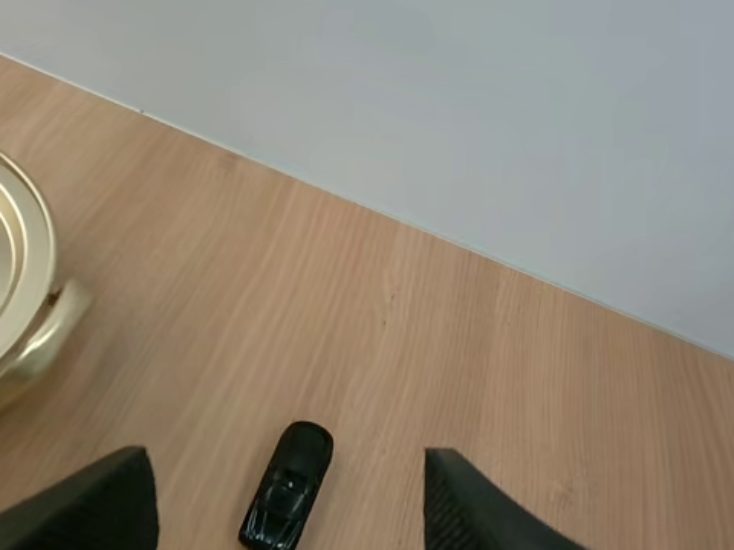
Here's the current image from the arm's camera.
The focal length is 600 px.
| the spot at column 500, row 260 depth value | 45.2 cm. |
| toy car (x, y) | column 288, row 497 |
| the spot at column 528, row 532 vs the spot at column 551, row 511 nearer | The spot at column 528, row 532. |
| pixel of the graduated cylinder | Not visible. |
